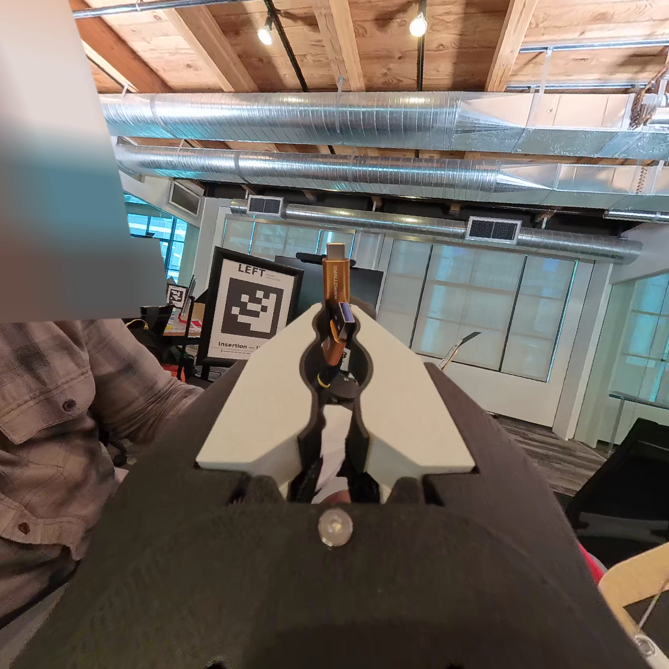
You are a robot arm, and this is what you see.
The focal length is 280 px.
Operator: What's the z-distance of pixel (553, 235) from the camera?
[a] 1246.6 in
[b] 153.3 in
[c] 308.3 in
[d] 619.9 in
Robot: [b]
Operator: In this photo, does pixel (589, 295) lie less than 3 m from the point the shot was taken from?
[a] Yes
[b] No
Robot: [b]
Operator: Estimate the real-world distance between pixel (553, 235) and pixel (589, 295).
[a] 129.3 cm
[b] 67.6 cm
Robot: [a]
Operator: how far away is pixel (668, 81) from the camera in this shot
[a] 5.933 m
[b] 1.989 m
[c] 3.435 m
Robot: [b]
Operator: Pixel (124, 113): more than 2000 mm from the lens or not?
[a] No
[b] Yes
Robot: [b]
